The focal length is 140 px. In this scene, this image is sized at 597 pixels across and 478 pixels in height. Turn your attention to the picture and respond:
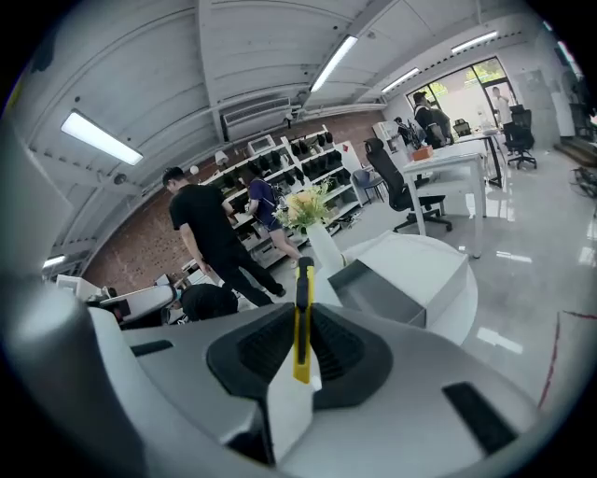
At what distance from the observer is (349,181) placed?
288.4 cm

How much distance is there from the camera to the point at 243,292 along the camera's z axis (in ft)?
3.886

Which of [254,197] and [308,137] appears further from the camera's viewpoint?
[308,137]

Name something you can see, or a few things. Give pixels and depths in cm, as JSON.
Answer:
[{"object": "open grey box", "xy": [386, 292], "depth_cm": 28.7}]

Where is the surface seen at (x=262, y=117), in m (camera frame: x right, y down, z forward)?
(-0.749, -2.215, 2.123)

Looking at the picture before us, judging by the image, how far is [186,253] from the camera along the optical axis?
7.828 feet

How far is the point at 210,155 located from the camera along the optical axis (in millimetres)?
2307

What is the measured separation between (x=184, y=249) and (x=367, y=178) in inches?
167.42

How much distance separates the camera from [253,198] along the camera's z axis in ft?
5.451

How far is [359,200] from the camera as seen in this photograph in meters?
2.970

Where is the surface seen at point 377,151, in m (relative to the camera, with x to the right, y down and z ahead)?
(0.795, -0.886, 1.258)

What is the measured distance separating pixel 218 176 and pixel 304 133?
232.5 cm

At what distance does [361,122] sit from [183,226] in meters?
5.153

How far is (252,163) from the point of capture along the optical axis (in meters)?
2.082

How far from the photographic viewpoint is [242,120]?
195.9 centimetres

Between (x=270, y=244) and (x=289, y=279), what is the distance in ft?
2.363

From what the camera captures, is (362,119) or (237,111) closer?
(237,111)

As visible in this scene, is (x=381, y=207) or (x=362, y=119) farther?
(x=362, y=119)
